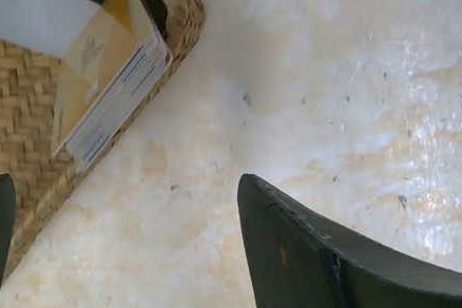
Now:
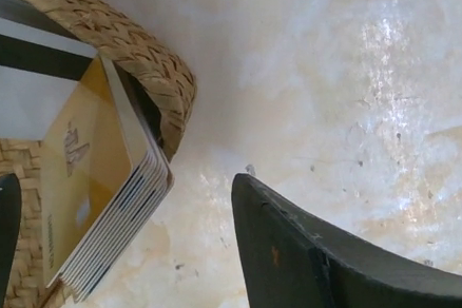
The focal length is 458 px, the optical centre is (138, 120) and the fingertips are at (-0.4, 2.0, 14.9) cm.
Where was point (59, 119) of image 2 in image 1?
[79, 40]
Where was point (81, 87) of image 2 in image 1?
[102, 10]
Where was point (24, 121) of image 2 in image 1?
[49, 33]
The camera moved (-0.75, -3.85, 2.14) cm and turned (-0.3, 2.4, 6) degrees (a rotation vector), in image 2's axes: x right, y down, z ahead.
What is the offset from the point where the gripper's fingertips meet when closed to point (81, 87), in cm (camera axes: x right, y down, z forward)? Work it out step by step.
Match in image 1: (102, 10)
Lens distortion: small
Corrected for the turn = (102, 10) rotated by (0.3, -2.4, -6) degrees = (71, 12)
Shift in y = 12 - 87 = -75 px
Pixels from centre = 12 - 120 = -108 px
Depth = (focal length * move down - pixels from centre * move ahead) / shift = (458 * (-3.85) - (-108) * 2.14) / (-75) = (-1763.3 - (-231.12)) / (-75) = -1532.18 / (-75) = 20.4 cm
Right of the camera = (x - centre x) * depth / focal length = (81 - 138) * 20.4 / 458 = -2.5 cm
Down from the camera = (y - centre y) * depth / focal length = (87 - 120) * 20.4 / 458 = -1.5 cm
Offset = (right, down, depth) - fingertips = (-2.5, -1.5, 20.4) - (-0.4, 2.0, 14.9) = (-2.1, -3.5, 5.5) cm
Would the fingertips close on that exact spot? no
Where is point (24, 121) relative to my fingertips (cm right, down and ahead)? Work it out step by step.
Match in image 1: (49, 33)
Lens distortion: small
Corrected for the turn = (49, 33) rotated by (0.3, -2.4, -6) degrees = (20, 41)
Shift in y = 41 - 121 = -80 px
Pixels from centre = 41 - 120 = -79 px
Depth = (focal length * move down - pixels from centre * move ahead) / shift = (458 * (-3.85) - (-79) * 2.14) / (-80) = (-1763.3 - (-169.06)) / (-80) = -1594.24 / (-80) = 19.9 cm
Right of the camera = (x - centre x) * depth / focal length = (24 - 138) * 19.9 / 458 = -5.0 cm
Down from the camera = (y - centre y) * depth / focal length = (121 - 120) * 19.9 / 458 = 0.0 cm
Offset = (right, down, depth) - fingertips = (-5.0, 0.0, 19.9) - (-0.4, 2.0, 14.9) = (-4.6, -2.0, 5.0) cm
Would the fingertips close on that exact spot? no
